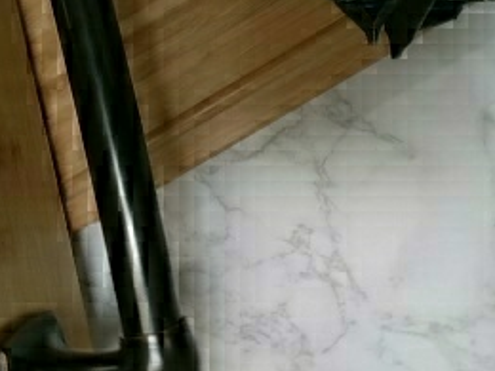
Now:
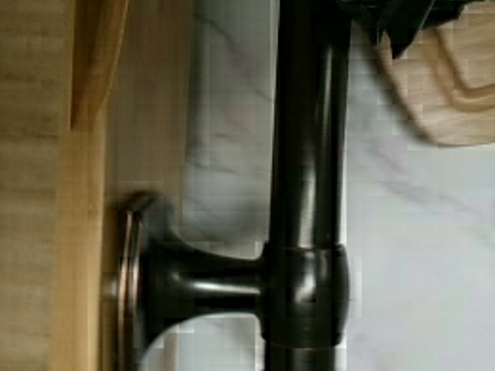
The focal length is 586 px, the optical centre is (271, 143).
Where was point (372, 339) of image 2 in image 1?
out of view
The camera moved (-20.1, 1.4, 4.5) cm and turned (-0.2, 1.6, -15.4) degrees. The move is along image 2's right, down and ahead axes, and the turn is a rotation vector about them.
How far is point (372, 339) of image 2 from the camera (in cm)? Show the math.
In image 1: out of view, so can't triangulate
Estimated depth ≈ 25.8 cm
